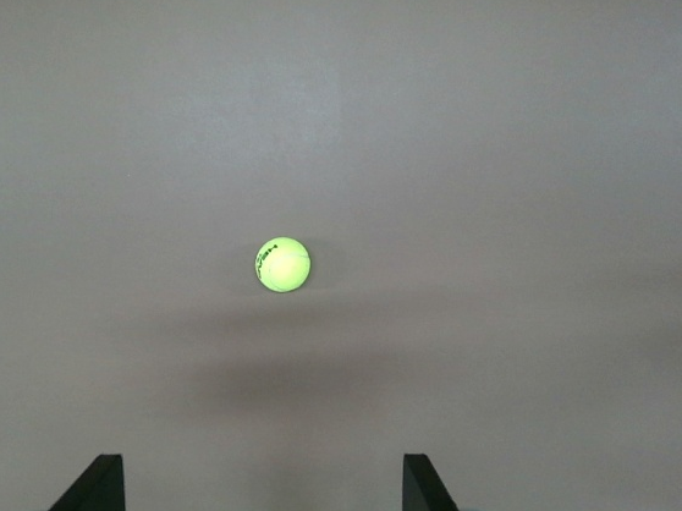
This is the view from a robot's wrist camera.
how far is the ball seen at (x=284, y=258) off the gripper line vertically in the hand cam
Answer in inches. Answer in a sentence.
To bring the jaws onto the ball seen at (x=284, y=258) vertically in the wrist view, the gripper should travel 2 inches up.
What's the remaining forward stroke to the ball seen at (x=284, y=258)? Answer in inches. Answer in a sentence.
In the gripper's forward direction, the gap from the tips to the ball seen at (x=284, y=258) measures 15 inches.
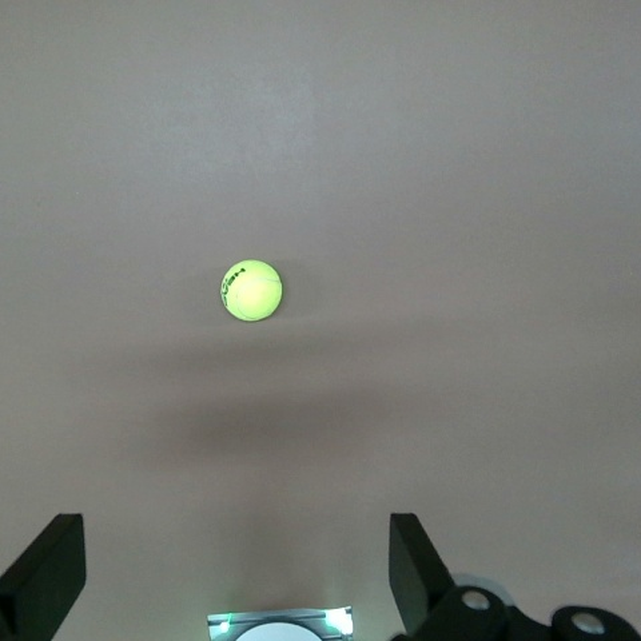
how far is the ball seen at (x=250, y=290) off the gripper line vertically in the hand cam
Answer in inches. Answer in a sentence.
To bring the jaws onto the ball seen at (x=250, y=290) vertically in the wrist view, the gripper should travel 3 inches up.
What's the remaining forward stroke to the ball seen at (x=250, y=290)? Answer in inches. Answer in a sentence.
In the gripper's forward direction, the gap from the tips to the ball seen at (x=250, y=290) measures 15 inches.
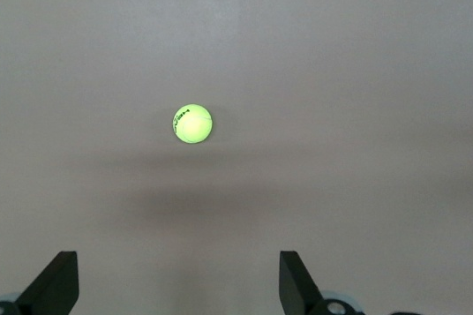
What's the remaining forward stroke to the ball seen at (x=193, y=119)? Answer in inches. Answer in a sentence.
In the gripper's forward direction, the gap from the tips to the ball seen at (x=193, y=119) measures 16 inches.
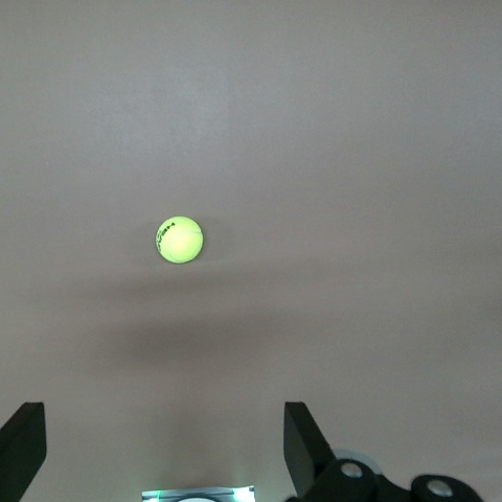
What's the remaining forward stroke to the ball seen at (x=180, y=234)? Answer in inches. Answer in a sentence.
In the gripper's forward direction, the gap from the tips to the ball seen at (x=180, y=234) measures 15 inches.
